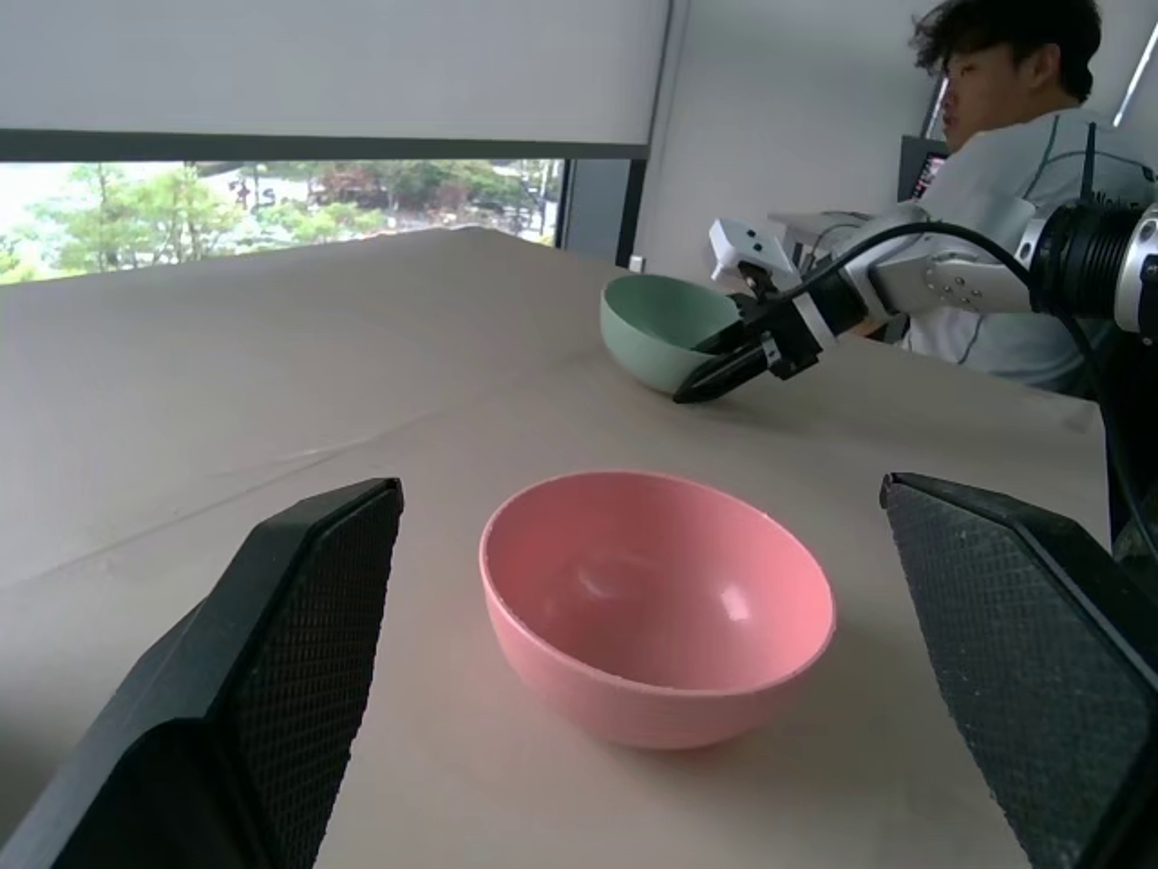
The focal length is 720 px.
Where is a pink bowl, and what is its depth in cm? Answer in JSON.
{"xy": [655, 603], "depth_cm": 31.5}
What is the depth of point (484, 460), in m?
0.415
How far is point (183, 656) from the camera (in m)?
0.062
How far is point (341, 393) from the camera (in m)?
0.473
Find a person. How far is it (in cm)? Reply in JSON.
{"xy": [1023, 145], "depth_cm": 92.7}
